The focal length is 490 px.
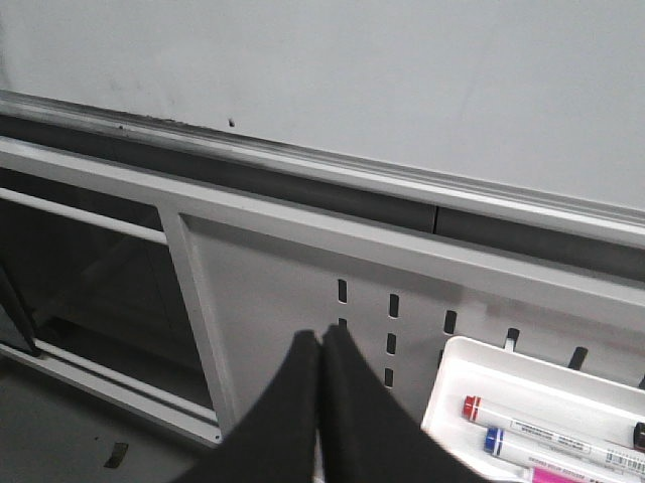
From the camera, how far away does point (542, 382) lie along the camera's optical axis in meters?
0.340

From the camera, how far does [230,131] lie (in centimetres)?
33.1

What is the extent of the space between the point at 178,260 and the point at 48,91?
0.162 m

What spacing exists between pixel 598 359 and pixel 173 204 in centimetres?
32.7

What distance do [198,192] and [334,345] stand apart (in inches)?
11.51

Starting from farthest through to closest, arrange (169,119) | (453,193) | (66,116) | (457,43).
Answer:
(66,116), (169,119), (453,193), (457,43)

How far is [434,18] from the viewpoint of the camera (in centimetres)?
24.2

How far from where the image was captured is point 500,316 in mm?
349

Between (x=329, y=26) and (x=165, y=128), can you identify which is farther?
(x=165, y=128)

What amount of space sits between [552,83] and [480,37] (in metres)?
0.041

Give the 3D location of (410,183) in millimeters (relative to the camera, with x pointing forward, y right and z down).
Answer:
(300, 51, -29)

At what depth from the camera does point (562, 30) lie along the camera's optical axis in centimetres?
22.4

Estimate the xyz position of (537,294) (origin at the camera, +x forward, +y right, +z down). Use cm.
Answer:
(31.4, 13.3, 4.0)

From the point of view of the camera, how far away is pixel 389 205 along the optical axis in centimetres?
32.3

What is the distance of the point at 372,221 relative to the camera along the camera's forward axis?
33.3 cm

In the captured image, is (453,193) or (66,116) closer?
(453,193)

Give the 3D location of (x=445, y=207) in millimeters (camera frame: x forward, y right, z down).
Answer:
(305, 74, -14)

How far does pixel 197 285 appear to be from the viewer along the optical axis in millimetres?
440

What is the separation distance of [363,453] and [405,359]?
1.170ft

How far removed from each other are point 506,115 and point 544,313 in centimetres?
14.9

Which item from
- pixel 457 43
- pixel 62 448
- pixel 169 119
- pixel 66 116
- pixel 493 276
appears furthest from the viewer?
pixel 62 448

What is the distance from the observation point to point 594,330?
0.328 m

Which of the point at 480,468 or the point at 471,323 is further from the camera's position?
the point at 471,323
